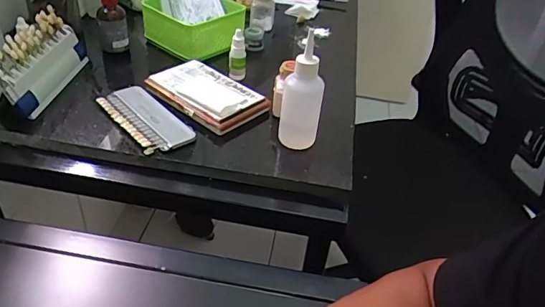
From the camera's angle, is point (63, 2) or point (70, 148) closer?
point (70, 148)

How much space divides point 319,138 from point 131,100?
0.26 metres

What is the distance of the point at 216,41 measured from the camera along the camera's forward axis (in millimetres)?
744

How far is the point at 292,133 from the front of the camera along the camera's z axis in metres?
0.55

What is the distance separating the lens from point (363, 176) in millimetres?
1077

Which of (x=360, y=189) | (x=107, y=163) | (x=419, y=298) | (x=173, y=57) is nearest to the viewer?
(x=419, y=298)

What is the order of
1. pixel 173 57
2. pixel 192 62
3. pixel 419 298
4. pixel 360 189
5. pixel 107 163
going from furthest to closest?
pixel 360 189 > pixel 173 57 > pixel 192 62 > pixel 107 163 > pixel 419 298

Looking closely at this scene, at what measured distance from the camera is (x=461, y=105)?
1128 mm

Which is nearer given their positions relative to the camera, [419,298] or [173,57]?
[419,298]

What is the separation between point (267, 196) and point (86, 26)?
0.53 m

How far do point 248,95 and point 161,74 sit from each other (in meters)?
0.13

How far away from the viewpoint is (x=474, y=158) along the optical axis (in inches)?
44.92

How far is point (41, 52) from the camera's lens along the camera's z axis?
0.61 meters

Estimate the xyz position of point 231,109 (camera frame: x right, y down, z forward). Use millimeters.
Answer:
(-53, -57, 581)

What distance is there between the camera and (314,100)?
52.5cm

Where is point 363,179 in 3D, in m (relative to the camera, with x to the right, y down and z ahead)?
(0.215, 0.062, 1.073)

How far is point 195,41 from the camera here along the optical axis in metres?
0.71

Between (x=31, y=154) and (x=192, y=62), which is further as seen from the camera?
(x=192, y=62)

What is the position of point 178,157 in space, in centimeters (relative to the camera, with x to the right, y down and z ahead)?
(-11.3, 0.5, 54.2)

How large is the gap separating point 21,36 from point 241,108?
0.29 metres

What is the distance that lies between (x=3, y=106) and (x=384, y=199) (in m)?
0.79

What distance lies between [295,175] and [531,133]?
734 millimetres

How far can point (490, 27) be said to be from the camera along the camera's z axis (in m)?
1.09
